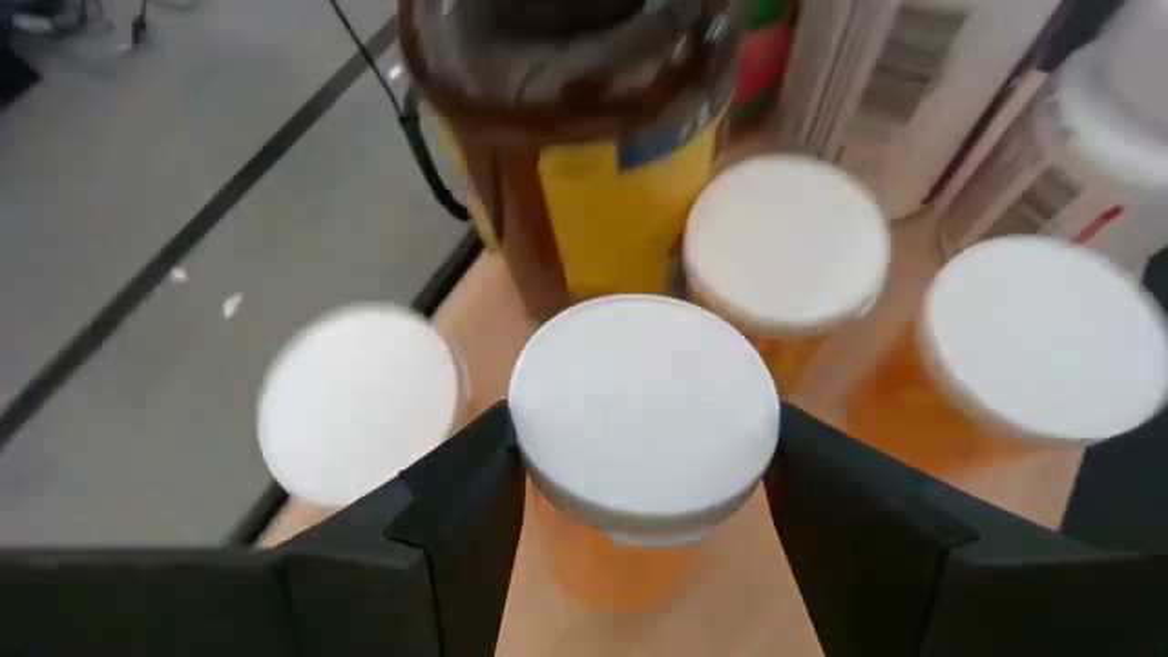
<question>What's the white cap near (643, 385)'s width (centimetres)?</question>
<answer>roughly 4.3 cm</answer>
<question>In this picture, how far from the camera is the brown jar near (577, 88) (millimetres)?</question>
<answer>108 mm from the camera.</answer>
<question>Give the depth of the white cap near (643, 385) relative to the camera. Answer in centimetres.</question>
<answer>Approximately 9.8 cm.</answer>
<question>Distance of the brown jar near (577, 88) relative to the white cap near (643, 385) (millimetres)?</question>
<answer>I'd say 56 mm.</answer>
